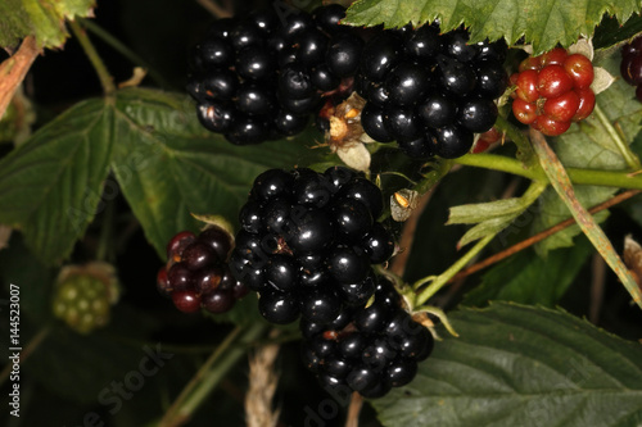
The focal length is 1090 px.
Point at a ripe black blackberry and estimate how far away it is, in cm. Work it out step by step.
Location: (310, 242)
Edge pixels: (262, 314), (357, 175)
Span in pixels = sqrt((357 - 262)^2 + (314 - 175)^2) = 168 px
Physical span ≈ 2.1 cm
Depth = focal length * physical span / span in pixels = 1090 * 2.1 / 168 = 13.6 cm
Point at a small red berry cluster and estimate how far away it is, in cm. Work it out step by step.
Location: (200, 272)
Edge pixels: (190, 231), (211, 312)
Span in pixels = sqrt((211 - 190)^2 + (312 - 231)^2) = 84 px
Physical span ≈ 1.2 cm
Depth = focal length * physical span / span in pixels = 1090 * 1.2 / 84 = 15.6 cm
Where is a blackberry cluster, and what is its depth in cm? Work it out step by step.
Location: (270, 72)
Edge pixels: (197, 107), (353, 33)
Span in pixels = sqrt((353 - 197)^2 + (107 - 33)^2) = 173 px
Physical span ≈ 2.4 cm
Depth = focal length * physical span / span in pixels = 1090 * 2.4 / 173 = 15.1 cm
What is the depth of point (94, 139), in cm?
18.6
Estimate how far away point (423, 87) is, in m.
0.133
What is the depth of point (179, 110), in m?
0.182
